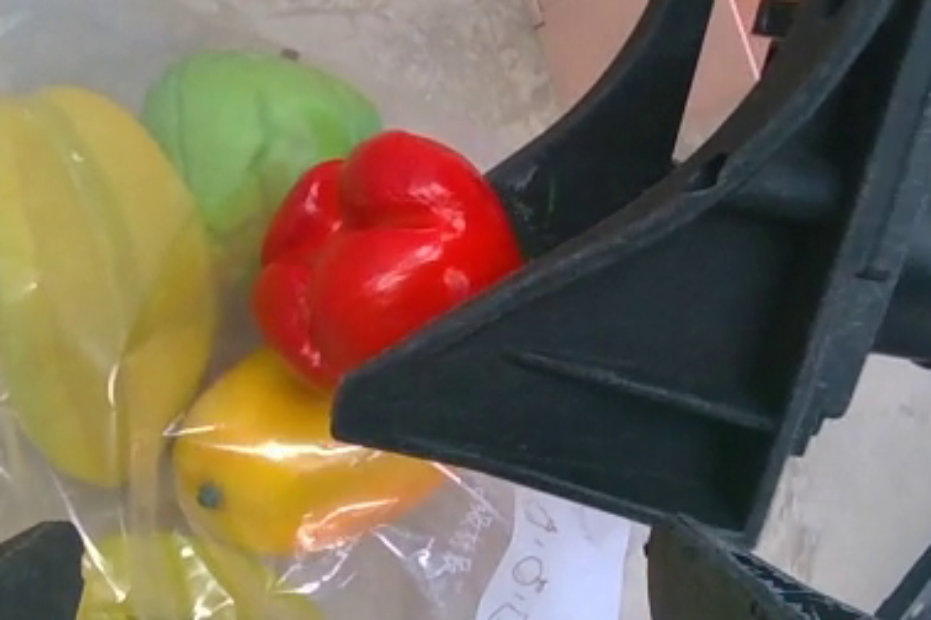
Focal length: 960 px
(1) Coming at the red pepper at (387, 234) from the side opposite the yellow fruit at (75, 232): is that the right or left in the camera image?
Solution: Right
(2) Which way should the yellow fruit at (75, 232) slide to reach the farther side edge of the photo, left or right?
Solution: Right
